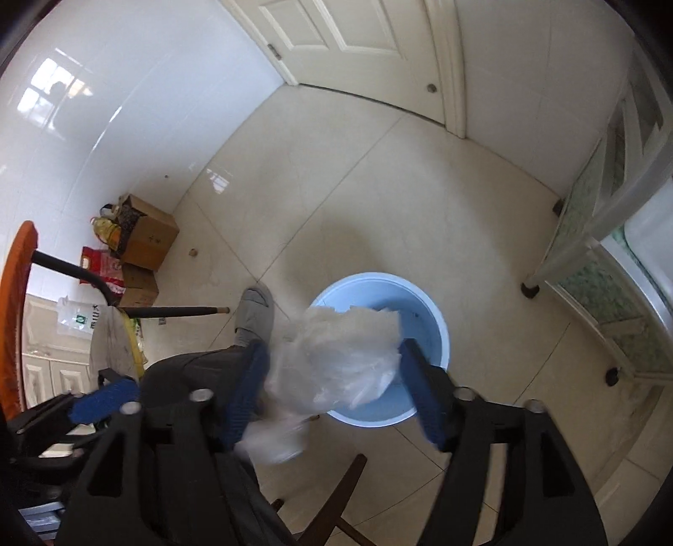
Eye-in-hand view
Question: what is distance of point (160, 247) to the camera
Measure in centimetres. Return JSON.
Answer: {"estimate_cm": 104.2}

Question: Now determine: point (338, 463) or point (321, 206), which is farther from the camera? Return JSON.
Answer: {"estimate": "point (321, 206)"}

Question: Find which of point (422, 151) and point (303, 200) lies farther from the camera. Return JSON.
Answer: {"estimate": "point (303, 200)"}

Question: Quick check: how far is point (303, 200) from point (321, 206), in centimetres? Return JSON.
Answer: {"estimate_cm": 7.7}

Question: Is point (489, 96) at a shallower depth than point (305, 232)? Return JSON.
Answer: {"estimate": true}

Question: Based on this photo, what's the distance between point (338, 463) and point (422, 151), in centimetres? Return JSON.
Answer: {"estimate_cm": 98.5}

